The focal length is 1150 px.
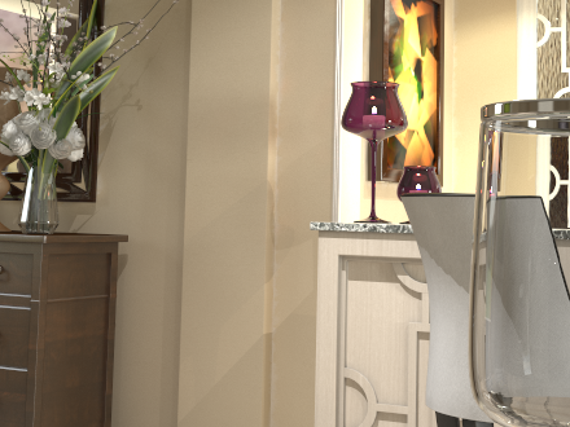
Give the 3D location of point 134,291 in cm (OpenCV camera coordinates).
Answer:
(-48, 25, 371)

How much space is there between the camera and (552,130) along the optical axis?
3.17 feet

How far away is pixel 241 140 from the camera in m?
3.48

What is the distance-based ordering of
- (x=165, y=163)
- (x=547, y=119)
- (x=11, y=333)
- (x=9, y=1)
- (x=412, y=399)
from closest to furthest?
(x=547, y=119) → (x=412, y=399) → (x=11, y=333) → (x=165, y=163) → (x=9, y=1)

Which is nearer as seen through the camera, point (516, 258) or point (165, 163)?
point (516, 258)

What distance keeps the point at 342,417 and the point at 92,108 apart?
4.64 feet

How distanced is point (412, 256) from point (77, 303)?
1160 millimetres

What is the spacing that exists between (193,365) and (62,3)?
131cm

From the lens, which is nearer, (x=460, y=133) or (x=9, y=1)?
(x=9, y=1)

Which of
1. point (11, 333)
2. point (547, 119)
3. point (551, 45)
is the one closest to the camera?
point (547, 119)

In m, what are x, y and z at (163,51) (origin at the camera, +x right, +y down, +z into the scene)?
(-0.39, -0.52, 3.67)

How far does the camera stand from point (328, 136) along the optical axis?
342 cm

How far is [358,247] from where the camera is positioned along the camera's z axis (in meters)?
2.89

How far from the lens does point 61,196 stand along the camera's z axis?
3799 millimetres

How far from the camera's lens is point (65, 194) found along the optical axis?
12.4ft

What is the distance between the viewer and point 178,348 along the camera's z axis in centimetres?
363

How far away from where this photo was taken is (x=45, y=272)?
3.33m

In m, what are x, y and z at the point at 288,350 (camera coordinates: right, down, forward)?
(0.01, 0.40, 3.47)

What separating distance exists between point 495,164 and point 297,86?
8.13 ft

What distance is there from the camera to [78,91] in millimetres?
3417

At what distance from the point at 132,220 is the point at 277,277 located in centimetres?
55

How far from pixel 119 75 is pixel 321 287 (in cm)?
122

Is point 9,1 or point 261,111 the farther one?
point 9,1
